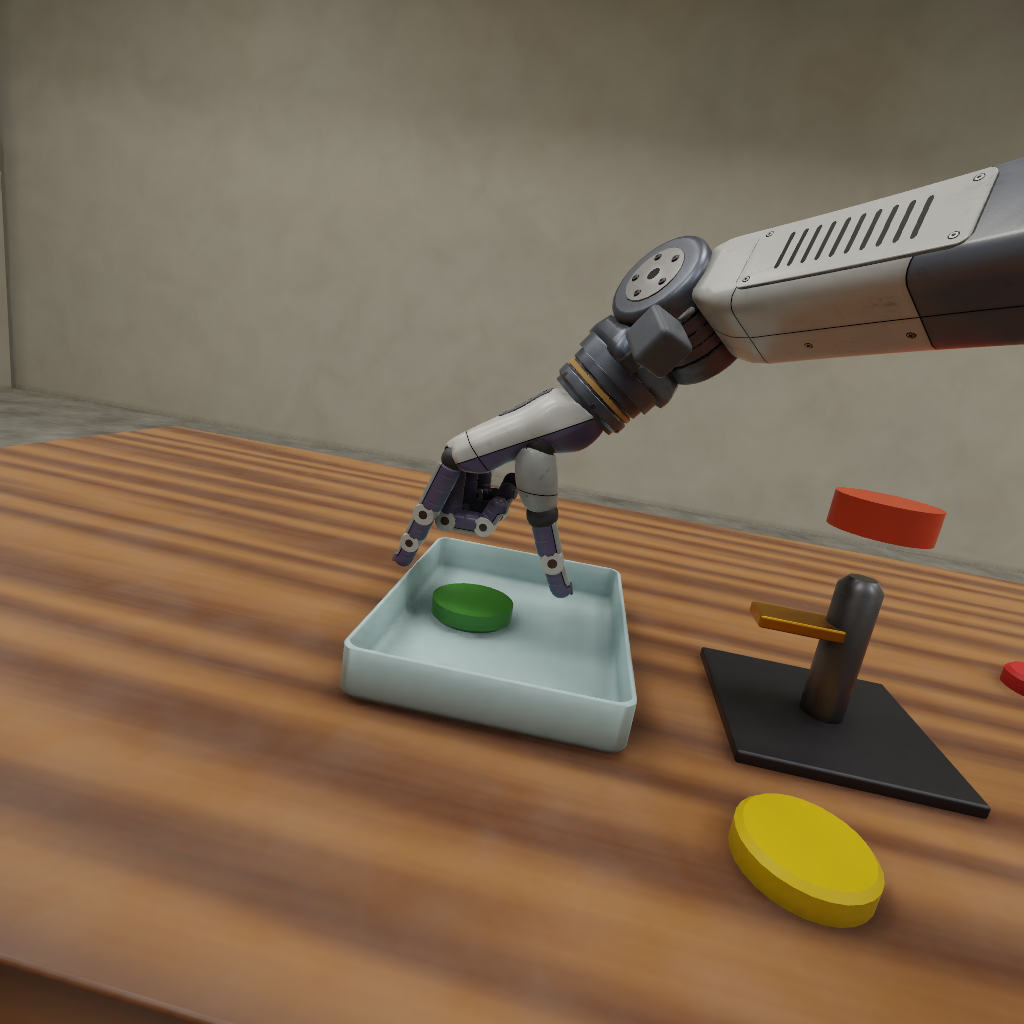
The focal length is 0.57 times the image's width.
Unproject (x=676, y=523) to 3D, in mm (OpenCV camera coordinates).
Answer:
(237, 17, 866)

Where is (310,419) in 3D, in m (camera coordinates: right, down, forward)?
(-1.707, -0.784, 5.093)

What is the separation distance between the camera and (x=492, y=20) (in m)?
4.22

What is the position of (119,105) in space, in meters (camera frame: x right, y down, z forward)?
(-3.101, -3.212, 4.750)

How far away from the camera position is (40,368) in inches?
211.61

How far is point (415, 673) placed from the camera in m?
0.32

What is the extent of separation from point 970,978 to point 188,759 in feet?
1.05

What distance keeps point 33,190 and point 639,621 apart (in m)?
6.70

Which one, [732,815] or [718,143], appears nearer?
[732,815]

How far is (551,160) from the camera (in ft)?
14.33

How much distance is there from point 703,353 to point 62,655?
40.9 cm

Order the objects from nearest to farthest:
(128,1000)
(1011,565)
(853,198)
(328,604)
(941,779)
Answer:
(128,1000) → (941,779) → (328,604) → (853,198) → (1011,565)

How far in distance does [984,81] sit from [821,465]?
2613 millimetres

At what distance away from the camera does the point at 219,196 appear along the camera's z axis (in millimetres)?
4790

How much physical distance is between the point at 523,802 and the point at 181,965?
13.9 centimetres

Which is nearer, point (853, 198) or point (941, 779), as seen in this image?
point (941, 779)

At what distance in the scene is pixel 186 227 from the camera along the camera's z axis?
16.034 feet

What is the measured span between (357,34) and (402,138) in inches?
29.98

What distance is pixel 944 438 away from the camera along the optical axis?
4381 mm

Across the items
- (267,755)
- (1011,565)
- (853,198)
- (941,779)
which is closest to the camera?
(267,755)

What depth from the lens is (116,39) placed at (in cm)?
464.2

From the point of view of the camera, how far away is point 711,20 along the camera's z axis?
402.8 centimetres

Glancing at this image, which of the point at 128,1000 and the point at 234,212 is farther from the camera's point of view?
the point at 234,212
